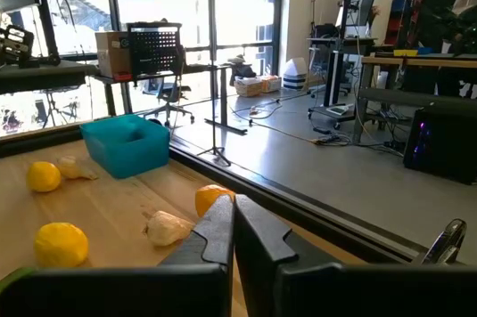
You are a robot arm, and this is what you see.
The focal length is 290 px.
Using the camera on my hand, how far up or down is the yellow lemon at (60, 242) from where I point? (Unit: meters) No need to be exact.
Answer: Down by 0.13 m
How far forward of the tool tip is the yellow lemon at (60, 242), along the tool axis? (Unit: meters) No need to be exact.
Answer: 0.15 m
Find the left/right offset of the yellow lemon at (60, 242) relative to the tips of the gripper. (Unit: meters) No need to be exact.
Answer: Left by 0.17 m
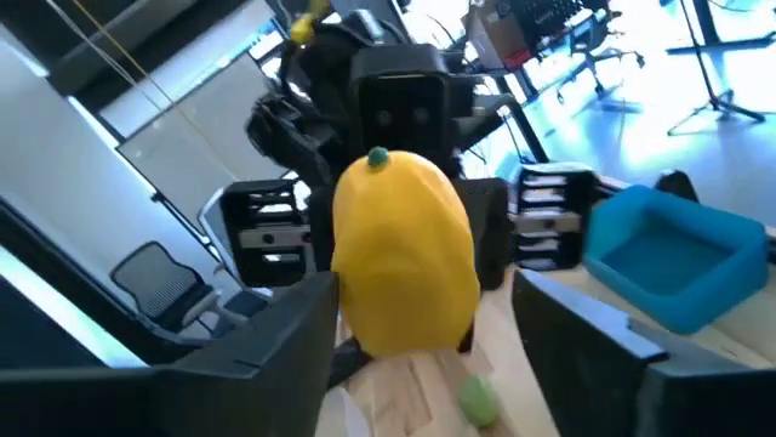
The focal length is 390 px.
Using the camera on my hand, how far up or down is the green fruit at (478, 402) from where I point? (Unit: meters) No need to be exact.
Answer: Down by 0.30 m
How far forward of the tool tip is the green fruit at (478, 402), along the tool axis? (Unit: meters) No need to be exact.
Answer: 0.25 m
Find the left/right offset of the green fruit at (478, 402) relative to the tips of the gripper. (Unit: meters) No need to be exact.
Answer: Right by 0.08 m
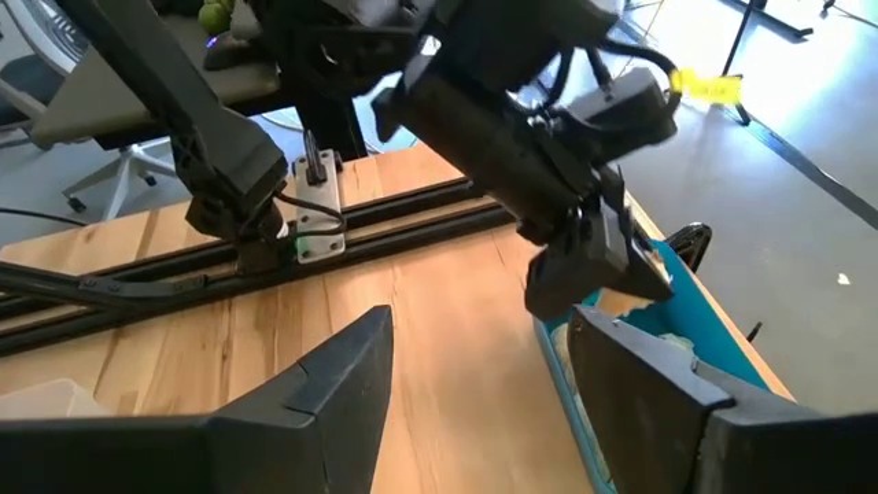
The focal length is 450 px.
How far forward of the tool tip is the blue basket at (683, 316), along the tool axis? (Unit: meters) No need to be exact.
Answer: 0.23 m
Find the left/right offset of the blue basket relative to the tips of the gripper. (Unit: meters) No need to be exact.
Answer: Right by 0.18 m
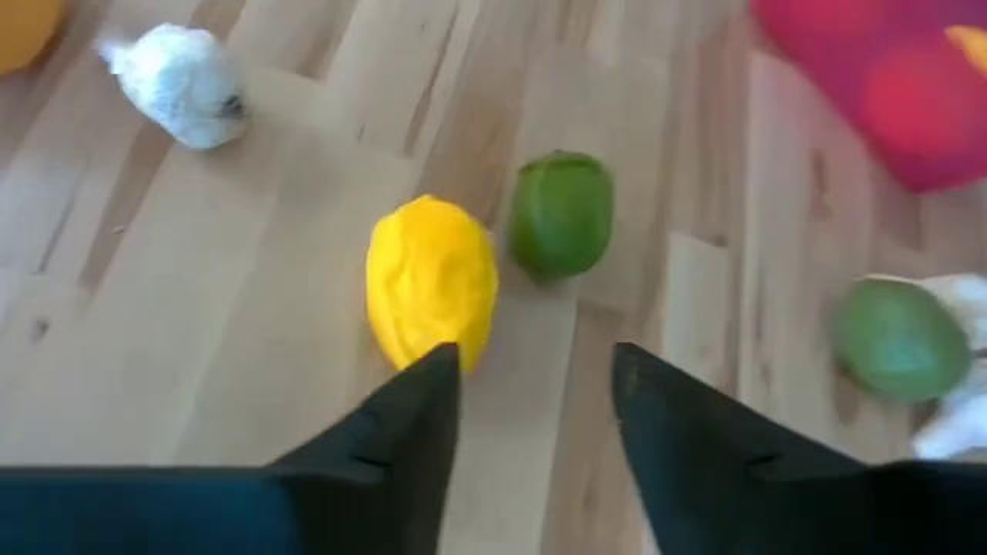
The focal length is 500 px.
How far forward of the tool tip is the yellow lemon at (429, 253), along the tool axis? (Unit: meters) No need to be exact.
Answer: 0.06 m
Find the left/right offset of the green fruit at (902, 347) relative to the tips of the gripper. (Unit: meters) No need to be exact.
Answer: Right by 0.18 m
